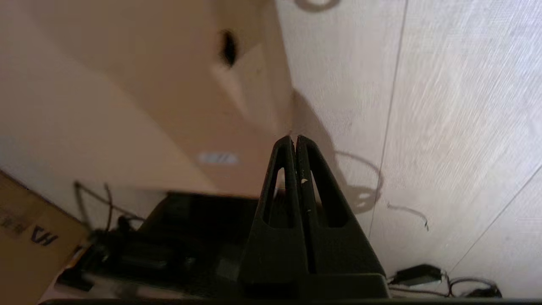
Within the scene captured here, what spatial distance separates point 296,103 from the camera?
0.40 meters

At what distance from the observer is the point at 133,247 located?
42.9 cm
